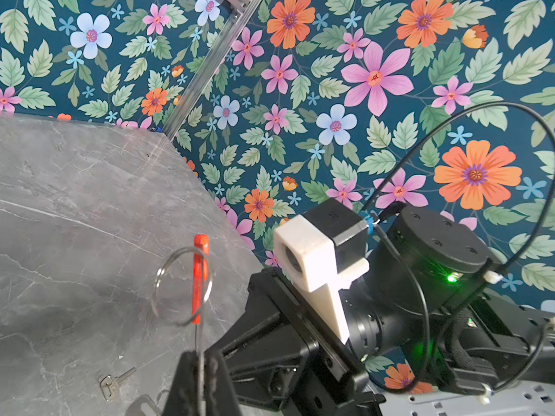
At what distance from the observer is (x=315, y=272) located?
17.7 centimetres

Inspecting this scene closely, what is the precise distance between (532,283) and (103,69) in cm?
92.3

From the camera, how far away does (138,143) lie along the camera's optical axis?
0.718 meters

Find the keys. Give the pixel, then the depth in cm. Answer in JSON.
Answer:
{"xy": [112, 385], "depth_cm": 34.1}

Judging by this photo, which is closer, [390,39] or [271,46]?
[390,39]

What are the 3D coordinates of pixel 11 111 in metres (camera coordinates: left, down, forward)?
(0.523, -0.179, 0.481)

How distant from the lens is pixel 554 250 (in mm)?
642

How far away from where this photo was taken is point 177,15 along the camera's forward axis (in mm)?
651

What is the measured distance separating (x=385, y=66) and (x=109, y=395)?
0.745 meters

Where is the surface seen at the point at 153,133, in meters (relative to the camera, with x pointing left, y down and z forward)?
(0.362, -0.203, 0.807)

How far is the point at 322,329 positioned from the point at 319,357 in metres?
0.017

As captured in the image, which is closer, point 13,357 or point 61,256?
point 13,357

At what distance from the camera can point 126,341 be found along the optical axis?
1.272 feet

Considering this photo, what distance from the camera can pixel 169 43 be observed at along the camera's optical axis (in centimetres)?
68.8

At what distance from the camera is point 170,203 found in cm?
65.8

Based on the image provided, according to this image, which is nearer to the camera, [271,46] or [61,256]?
[61,256]

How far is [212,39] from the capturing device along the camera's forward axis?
2.598 ft

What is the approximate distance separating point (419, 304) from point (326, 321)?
2.87 inches
